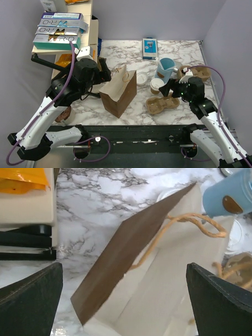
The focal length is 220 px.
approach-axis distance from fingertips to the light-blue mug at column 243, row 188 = 30 centimetres
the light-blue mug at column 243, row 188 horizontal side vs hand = right
